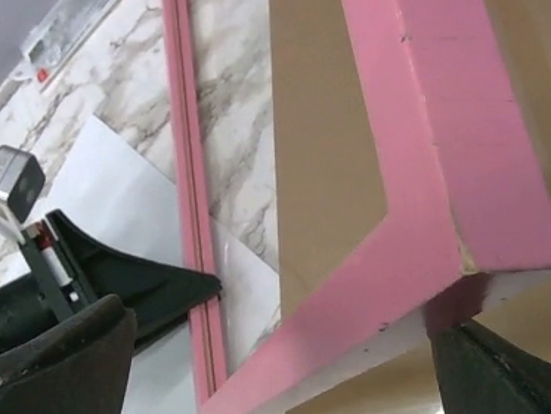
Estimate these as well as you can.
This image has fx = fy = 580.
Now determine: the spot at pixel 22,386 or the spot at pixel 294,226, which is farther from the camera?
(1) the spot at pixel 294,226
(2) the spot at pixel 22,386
(1) the spot at pixel 294,226
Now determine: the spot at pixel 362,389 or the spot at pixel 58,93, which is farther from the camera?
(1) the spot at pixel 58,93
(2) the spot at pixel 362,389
(1) the spot at pixel 58,93
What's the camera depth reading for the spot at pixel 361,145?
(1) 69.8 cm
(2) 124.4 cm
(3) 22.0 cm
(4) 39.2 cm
(4) 39.2 cm
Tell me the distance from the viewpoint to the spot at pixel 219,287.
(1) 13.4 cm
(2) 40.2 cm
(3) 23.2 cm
(2) 40.2 cm
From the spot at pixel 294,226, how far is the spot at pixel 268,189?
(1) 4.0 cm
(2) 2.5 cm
(1) 4.0 cm
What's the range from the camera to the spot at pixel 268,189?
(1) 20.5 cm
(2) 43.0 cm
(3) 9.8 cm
(2) 43.0 cm
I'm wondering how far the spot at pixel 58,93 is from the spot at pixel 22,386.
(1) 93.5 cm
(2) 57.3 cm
(2) 57.3 cm
